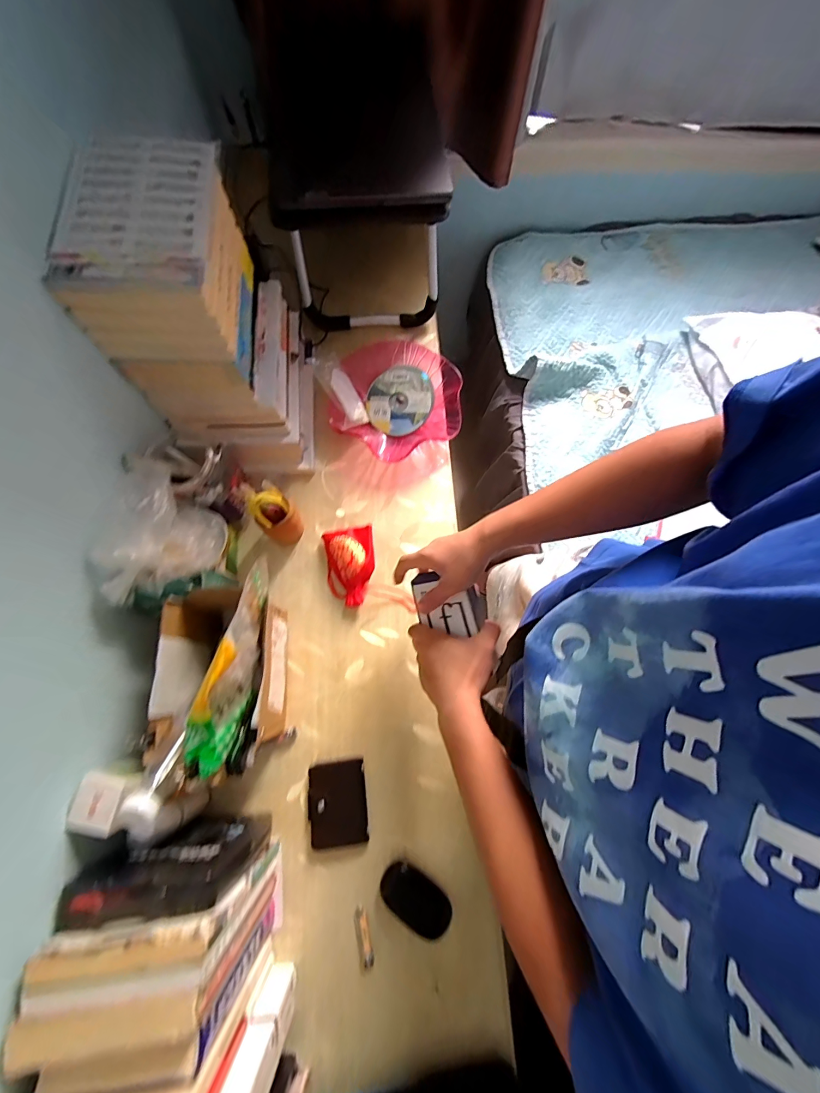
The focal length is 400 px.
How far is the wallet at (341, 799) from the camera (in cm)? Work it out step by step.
Edge pixels: (338, 760), (338, 849)
True size ~ 12.2 cm
Apparent size = 849 - 760 = 89 px
Depth = focal length * true size / apparent size = 400 * 12.2 / 89 = 54.8 cm
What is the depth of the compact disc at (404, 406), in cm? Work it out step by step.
Edge pixels: (399, 364), (399, 438)
True size ~ 13.2 cm
Apparent size = 438 - 364 = 74 px
Depth = focal length * true size / apparent size = 400 * 13.2 / 74 = 71.4 cm
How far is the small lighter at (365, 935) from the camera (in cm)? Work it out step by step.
Edge pixels: (359, 906), (368, 970)
True size ~ 8.2 cm
Apparent size = sqrt((368 - 359)**2 + (970 - 906)**2) = 65 px
Depth = focal length * true size / apparent size = 400 * 8.2 / 65 = 50.5 cm
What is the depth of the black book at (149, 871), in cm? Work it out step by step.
Edge pixels: (55, 916), (268, 841)
True size ~ 25.6 cm
Apparent size = sqrt((268 - 55)**2 + (916 - 841)**2) = 226 px
Depth = focal length * true size / apparent size = 400 * 25.6 / 226 = 45.3 cm
